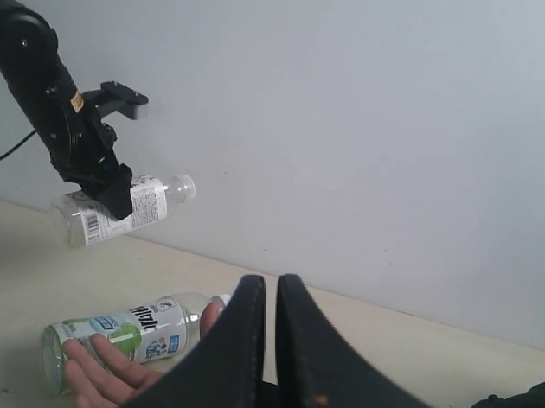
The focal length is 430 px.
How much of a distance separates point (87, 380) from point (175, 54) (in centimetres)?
49.5

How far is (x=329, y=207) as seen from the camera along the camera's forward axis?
703mm

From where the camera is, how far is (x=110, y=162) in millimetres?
441

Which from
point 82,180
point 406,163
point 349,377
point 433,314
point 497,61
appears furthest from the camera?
point 433,314

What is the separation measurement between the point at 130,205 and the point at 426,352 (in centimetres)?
47.4

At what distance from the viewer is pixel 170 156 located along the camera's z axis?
2.420ft

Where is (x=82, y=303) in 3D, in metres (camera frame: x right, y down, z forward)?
(-0.262, 0.137, 0.596)

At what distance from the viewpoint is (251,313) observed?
0.09 meters

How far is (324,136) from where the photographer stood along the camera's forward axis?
0.67 metres

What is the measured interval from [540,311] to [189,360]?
75.8 centimetres

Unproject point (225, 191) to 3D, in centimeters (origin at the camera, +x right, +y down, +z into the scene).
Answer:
(-8.2, -2.2, 73.6)

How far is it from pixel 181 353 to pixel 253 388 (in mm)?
491

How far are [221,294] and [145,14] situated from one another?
46.0cm

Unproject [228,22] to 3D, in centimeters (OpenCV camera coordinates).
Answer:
(-6.7, -27.7, 64.3)

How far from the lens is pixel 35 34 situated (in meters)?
0.34

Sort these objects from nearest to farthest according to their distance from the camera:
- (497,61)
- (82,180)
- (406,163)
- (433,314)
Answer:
(82,180) < (497,61) < (406,163) < (433,314)

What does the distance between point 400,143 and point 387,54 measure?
132 mm

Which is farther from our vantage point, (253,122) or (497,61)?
(253,122)

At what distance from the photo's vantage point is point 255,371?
0.274 ft

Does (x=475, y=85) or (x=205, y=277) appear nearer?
(x=475, y=85)

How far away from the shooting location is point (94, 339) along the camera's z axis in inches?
16.45

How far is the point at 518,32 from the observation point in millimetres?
565

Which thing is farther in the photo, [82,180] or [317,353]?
[82,180]
